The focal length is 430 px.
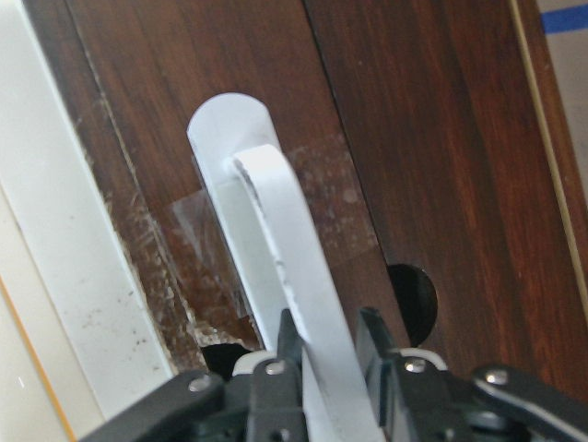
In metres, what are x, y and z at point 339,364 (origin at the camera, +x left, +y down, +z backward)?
(-0.014, 0.044, -0.133)

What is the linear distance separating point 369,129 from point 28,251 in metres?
0.13

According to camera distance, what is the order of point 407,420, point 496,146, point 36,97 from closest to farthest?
1. point 407,420
2. point 36,97
3. point 496,146

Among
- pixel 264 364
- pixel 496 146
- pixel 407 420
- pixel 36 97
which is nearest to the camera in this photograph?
pixel 407 420

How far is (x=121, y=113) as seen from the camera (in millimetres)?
147

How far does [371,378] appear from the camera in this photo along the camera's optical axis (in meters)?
0.12

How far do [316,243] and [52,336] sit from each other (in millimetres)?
97

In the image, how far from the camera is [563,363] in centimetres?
21.0

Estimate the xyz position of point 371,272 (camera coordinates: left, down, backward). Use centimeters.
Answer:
(-3.2, 2.1, -17.8)

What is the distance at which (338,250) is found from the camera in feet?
0.57

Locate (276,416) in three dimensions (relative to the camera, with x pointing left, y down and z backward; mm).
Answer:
(3, 37, -83)

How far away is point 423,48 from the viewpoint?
180 millimetres

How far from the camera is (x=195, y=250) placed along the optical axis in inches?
6.13

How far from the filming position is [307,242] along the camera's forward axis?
5.15 inches

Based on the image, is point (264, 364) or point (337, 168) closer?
point (264, 364)

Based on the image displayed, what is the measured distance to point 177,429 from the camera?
0.301 ft

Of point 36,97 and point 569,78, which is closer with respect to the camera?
point 36,97

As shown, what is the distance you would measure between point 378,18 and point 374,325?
12.2 centimetres

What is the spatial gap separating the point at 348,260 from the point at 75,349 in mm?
105

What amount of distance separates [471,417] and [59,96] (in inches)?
6.03

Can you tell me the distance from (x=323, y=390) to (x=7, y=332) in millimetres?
107

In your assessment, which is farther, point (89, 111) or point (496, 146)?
point (496, 146)

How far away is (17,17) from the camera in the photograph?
14.0 centimetres
